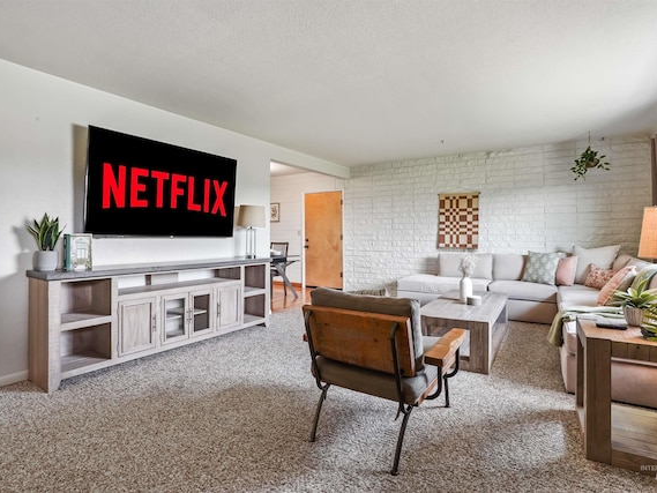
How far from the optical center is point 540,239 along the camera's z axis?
5.06 m

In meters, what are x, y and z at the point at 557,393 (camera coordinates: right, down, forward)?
(1.51, 0.97, 2.42)

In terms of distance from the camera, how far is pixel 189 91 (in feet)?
9.96

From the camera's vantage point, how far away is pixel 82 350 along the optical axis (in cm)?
293

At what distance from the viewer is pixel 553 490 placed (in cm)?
149

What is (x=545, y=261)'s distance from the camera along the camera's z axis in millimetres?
4630

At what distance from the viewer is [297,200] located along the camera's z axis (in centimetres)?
732

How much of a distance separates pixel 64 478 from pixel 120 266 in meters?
1.74

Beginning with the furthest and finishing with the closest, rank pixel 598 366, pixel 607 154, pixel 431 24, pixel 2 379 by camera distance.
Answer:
pixel 607 154
pixel 2 379
pixel 431 24
pixel 598 366

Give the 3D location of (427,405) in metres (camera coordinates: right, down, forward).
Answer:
(0.61, 0.98, 2.25)

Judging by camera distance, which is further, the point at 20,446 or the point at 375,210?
the point at 375,210

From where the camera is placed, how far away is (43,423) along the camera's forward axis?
2028 mm

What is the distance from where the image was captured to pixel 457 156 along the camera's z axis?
220 inches

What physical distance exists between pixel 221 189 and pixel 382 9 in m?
2.49

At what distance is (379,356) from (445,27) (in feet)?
6.07

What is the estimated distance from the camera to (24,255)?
2.61 m

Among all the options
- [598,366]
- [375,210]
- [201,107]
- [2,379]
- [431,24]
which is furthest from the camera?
[375,210]

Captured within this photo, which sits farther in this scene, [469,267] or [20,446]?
[469,267]

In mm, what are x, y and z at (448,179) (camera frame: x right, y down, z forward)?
(1861, -1038, 5665)

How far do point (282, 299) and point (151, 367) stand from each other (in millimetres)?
3048

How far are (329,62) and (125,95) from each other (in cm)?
184

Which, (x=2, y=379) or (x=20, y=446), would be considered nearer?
(x=20, y=446)

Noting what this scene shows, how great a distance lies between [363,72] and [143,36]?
56.8 inches
